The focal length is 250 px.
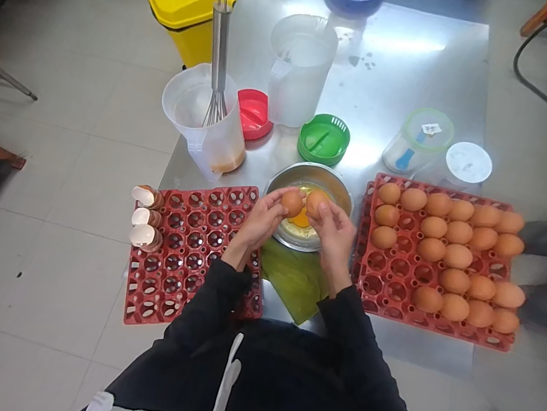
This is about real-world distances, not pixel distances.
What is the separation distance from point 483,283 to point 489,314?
0.056m

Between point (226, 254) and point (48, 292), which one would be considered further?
point (48, 292)

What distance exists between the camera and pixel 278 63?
472mm

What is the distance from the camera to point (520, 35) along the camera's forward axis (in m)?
1.717

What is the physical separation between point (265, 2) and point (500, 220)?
2.879 feet

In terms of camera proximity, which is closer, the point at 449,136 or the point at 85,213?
the point at 449,136

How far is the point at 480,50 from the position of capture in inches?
28.57

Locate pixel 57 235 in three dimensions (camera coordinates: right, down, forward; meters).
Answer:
(-1.295, 0.182, 1.495)

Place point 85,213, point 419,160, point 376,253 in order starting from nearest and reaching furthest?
point 376,253 → point 419,160 → point 85,213

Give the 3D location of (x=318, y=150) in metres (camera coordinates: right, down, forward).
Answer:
(0.119, -0.144, 0.654)

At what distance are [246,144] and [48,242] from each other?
1498mm

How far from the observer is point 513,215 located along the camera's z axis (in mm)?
474

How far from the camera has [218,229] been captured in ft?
1.853

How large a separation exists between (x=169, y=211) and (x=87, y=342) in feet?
5.128

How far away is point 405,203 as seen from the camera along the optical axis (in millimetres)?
520

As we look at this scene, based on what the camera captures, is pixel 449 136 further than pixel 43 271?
No

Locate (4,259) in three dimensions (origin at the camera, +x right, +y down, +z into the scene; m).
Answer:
(-1.413, 0.284, 1.313)

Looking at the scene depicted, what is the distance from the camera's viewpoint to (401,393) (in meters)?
1.418

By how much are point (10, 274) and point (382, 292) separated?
1803 millimetres

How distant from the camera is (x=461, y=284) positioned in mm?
461

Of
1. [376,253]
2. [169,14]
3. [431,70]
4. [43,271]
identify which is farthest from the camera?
[43,271]

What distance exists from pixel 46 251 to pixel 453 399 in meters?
2.341

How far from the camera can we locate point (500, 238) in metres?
0.490
